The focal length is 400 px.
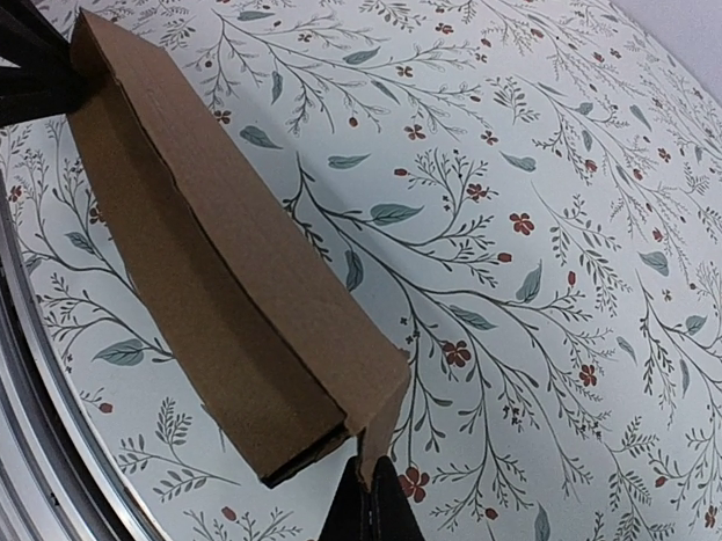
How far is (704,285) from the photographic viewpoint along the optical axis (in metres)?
0.239

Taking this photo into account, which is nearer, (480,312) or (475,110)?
(480,312)

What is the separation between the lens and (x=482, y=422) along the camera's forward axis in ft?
0.637

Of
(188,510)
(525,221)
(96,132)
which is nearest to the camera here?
(96,132)

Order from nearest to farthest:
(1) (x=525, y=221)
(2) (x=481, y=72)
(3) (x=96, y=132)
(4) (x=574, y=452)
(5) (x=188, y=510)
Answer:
(3) (x=96, y=132) < (5) (x=188, y=510) < (4) (x=574, y=452) < (1) (x=525, y=221) < (2) (x=481, y=72)

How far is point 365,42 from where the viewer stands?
28.4 cm

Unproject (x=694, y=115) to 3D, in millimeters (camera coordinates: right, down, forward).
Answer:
(386, -179, 318)

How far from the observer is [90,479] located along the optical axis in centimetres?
17.0

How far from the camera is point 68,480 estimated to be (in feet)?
0.530

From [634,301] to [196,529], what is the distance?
303mm

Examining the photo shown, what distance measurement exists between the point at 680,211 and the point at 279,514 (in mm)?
373

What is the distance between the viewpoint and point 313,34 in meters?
0.283

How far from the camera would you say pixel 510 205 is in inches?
9.50

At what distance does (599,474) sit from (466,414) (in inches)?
3.95

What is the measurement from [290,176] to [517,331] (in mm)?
163

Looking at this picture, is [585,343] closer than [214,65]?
Yes

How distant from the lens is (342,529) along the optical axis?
0.063m

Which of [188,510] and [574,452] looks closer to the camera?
[188,510]

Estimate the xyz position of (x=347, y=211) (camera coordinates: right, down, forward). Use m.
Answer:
(-0.008, -0.034, 0.229)

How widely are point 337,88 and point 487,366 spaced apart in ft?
0.688

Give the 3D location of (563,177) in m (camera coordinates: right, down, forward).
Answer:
(0.147, -0.067, 0.255)

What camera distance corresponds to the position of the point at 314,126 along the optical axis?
0.248 meters

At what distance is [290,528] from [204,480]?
0.464ft
